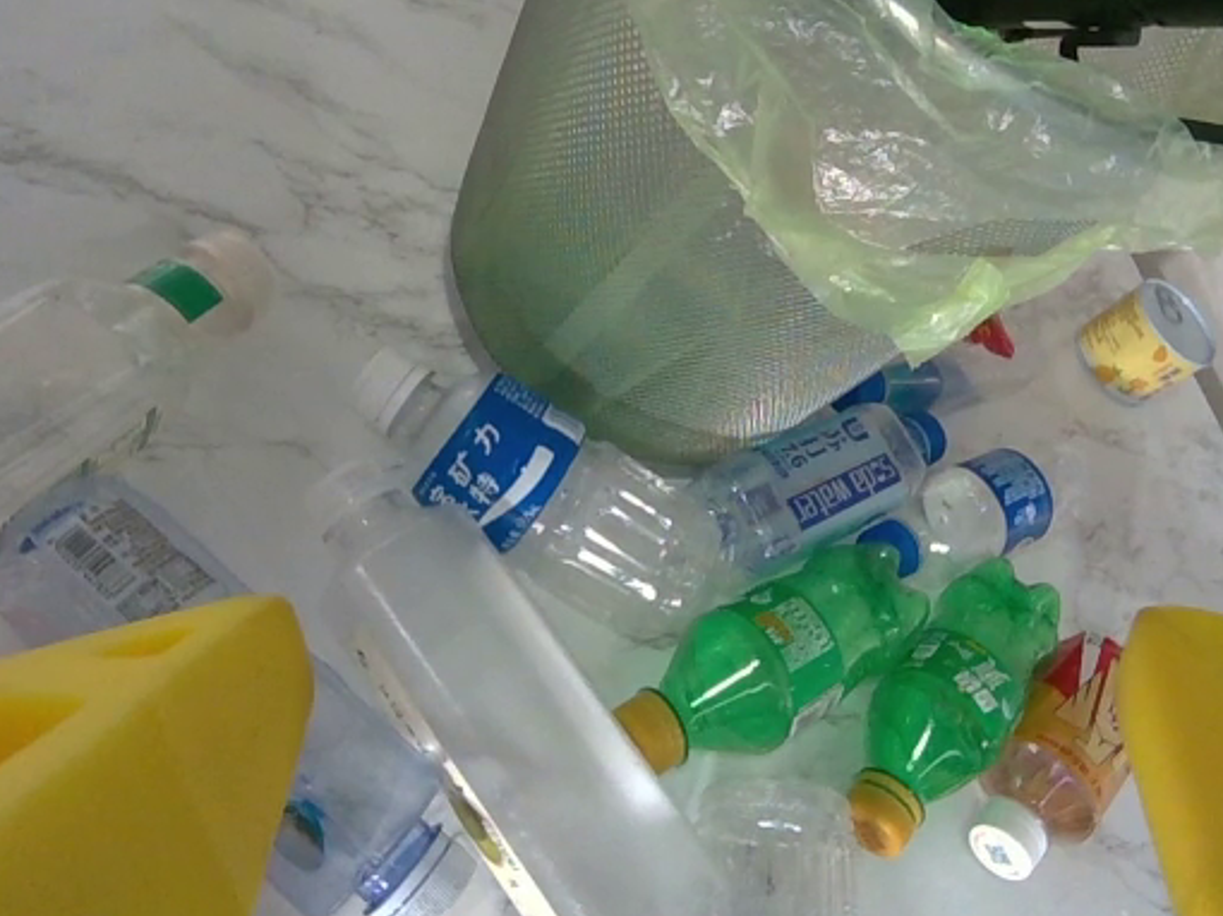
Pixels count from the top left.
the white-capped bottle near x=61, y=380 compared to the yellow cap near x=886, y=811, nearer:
white-capped bottle
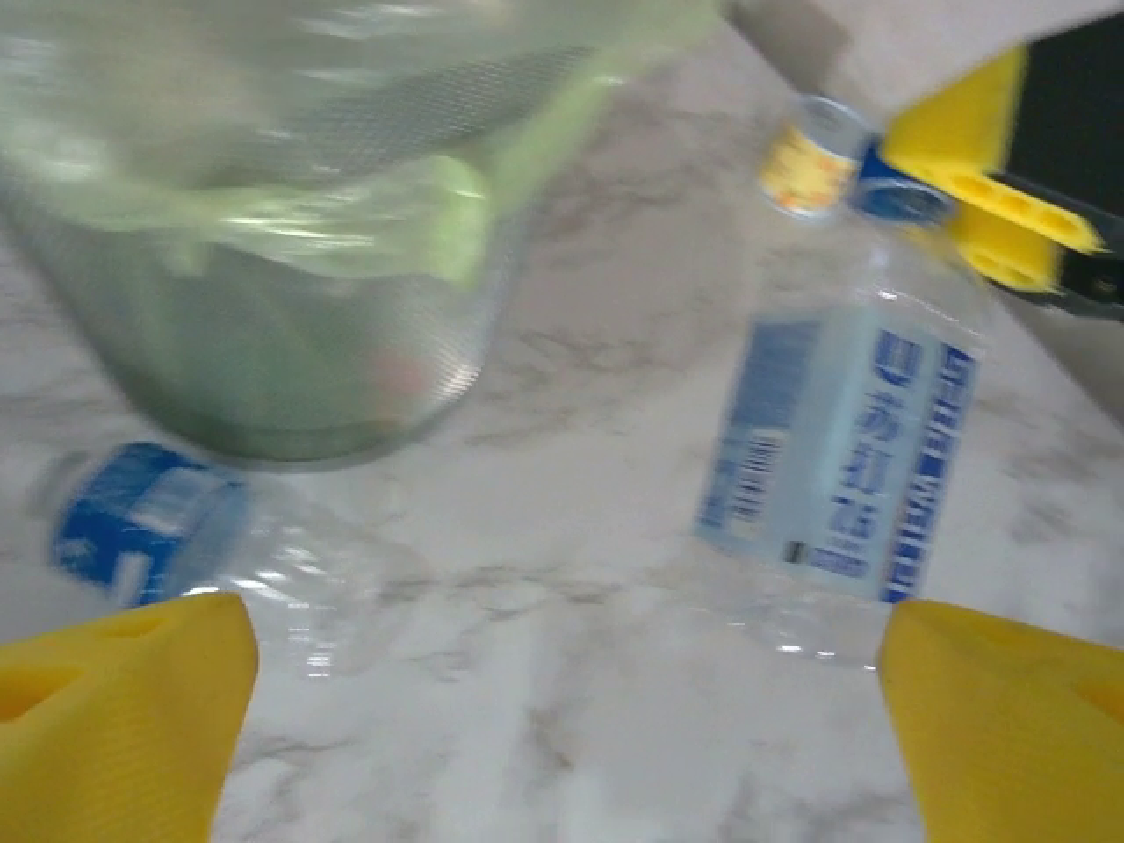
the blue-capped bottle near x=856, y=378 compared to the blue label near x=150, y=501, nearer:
blue-capped bottle
